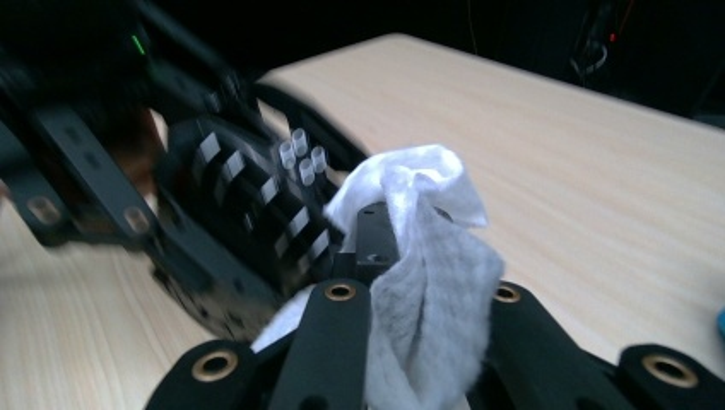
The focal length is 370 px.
Q1. Relative to the camera, is the surface at column 238, row 188 nearer than the crumpled white wet wipe at pixel column 428, row 257?
(1) Yes (2) No
A1. (2)

Q2. Determine whether the surface at column 594, row 289 is positioned farther from the camera than the surface at column 110, row 45.
(1) Yes (2) No
A2. (1)

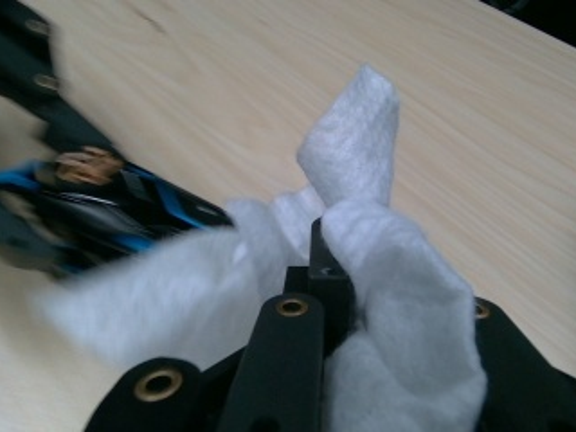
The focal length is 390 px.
Q3. Relative to the camera, is the surface at column 292, row 83 nearer than the white wipe at pixel column 371, row 270?
(1) No (2) Yes
A3. (1)

Q4. Determine whether the surface at column 337, row 134 is positioned farther from the camera than the surface at column 152, row 105.
(1) No (2) Yes
A4. (1)

